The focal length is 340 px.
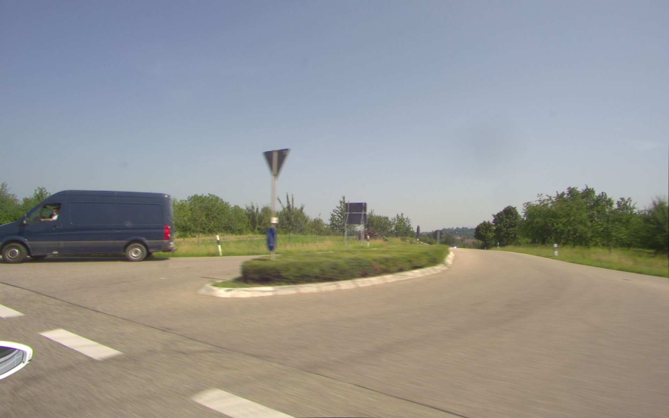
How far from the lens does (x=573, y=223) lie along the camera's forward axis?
4192 cm

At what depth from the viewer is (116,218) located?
12.9 metres

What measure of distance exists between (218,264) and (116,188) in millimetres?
5173

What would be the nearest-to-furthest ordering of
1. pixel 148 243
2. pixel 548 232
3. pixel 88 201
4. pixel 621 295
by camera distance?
1. pixel 621 295
2. pixel 88 201
3. pixel 148 243
4. pixel 548 232

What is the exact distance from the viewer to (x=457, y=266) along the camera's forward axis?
13.0 m

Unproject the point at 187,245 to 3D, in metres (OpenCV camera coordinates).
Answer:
(-7.55, 1.50, 17.56)

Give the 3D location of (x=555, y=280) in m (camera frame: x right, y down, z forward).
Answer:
(6.36, 1.81, 9.86)

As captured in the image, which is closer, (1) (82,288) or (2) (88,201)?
(1) (82,288)

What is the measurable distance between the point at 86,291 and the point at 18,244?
7.74 m

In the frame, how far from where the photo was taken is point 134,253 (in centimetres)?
1307

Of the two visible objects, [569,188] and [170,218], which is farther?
[569,188]

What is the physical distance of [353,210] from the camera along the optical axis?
28.7m

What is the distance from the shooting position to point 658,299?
719 centimetres

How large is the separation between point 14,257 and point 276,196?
2394 centimetres

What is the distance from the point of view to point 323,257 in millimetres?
8864

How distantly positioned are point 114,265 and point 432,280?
976cm

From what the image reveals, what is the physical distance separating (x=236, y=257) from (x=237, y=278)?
265 inches

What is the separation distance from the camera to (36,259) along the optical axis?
11679 millimetres

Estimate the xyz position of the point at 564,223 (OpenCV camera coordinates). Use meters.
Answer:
(28.48, 0.97, 42.47)

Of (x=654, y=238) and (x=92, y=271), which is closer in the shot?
(x=92, y=271)

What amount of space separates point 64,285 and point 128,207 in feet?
20.5

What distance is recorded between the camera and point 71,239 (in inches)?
486

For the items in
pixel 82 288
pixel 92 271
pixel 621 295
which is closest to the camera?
pixel 82 288
